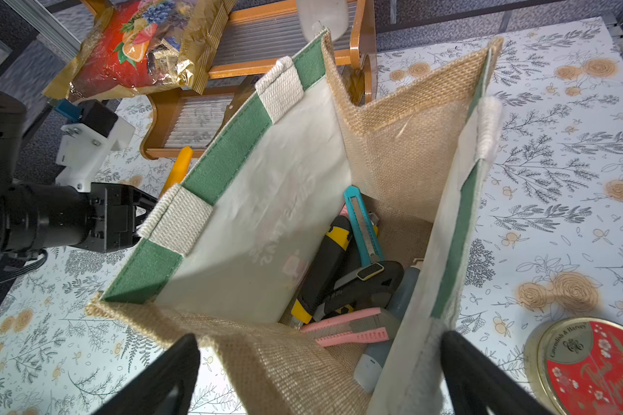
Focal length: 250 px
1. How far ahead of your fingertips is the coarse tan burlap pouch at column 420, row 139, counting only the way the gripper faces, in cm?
14.7 centimeters.
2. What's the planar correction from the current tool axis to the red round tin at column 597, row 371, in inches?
Right 9.9 inches and down 5.4 inches.
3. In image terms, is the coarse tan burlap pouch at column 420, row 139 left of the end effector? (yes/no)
No.
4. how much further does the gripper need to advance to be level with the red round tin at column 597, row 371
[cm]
7.6 centimeters.
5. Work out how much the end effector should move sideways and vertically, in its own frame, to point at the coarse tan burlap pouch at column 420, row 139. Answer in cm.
Right 8.5 centimeters and up 4.2 centimeters.
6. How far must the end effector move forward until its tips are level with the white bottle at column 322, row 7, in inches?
12.2 inches.
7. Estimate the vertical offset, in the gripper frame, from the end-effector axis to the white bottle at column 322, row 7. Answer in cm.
Up 15.6 centimeters.
